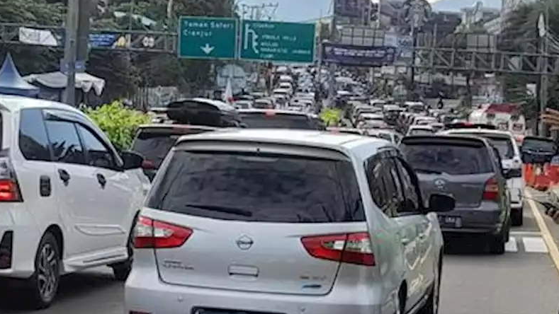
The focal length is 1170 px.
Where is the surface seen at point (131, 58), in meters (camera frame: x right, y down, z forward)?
(-9.76, -6.51, 77.10)

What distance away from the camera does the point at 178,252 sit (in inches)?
289

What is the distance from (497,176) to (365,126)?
31425 mm

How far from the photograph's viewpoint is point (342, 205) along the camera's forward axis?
733 cm

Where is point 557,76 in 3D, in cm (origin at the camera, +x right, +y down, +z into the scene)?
(1567, -453, 6648)

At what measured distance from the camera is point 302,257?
7.16m

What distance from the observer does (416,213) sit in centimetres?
910

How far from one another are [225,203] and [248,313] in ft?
2.35

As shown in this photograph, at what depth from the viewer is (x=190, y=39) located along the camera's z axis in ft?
161

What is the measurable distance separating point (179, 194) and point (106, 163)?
4.11 meters

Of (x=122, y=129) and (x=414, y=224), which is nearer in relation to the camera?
(x=414, y=224)

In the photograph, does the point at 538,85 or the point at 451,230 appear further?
the point at 538,85

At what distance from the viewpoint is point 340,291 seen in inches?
283

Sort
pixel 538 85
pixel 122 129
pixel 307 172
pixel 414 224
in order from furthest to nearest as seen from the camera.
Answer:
1. pixel 538 85
2. pixel 122 129
3. pixel 414 224
4. pixel 307 172

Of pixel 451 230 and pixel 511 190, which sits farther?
pixel 511 190

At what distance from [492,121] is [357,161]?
53.3 m

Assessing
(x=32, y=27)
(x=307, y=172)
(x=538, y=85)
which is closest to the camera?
(x=307, y=172)

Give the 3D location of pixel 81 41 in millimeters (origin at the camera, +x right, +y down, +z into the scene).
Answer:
(-4068, -2375, 23986)

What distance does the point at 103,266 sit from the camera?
1269 cm

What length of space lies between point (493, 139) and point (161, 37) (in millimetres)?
39608

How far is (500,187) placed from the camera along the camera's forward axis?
1661 cm

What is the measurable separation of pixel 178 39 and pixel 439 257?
40.0 metres

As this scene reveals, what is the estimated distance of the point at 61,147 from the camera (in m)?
10.5
